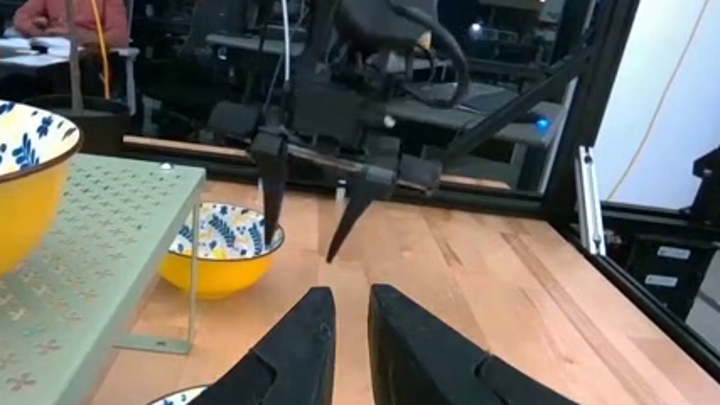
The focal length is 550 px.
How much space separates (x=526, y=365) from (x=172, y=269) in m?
0.295

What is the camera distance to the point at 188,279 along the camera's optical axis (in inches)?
16.64

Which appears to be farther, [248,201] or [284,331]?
[248,201]

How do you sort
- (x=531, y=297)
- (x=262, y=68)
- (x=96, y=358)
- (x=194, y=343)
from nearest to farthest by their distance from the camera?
(x=96, y=358), (x=194, y=343), (x=531, y=297), (x=262, y=68)

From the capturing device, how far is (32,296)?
175 millimetres

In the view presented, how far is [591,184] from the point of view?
28.54 inches

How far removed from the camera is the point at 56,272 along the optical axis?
0.628 ft

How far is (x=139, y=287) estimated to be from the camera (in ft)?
0.657

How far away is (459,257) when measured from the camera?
0.638 m

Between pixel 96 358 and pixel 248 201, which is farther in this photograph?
pixel 248 201

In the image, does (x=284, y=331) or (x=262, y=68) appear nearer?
(x=284, y=331)

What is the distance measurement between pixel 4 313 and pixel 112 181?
0.139m

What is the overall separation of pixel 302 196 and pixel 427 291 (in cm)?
26.3

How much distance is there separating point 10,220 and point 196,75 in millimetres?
2655

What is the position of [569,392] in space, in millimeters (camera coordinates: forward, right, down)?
(428, 158, 144)

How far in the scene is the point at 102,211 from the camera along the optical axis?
249 millimetres

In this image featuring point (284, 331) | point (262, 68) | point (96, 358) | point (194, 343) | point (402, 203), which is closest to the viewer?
point (284, 331)

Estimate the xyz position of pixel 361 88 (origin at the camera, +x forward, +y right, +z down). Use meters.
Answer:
(0.401, 0.000, -0.083)

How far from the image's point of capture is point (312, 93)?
40.3 cm

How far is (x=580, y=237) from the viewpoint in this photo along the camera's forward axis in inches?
28.83

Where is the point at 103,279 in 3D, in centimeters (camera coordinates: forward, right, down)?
(19.3, -9.5, 2.8)

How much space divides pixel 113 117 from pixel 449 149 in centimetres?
45.2

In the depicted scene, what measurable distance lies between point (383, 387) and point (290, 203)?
624 mm
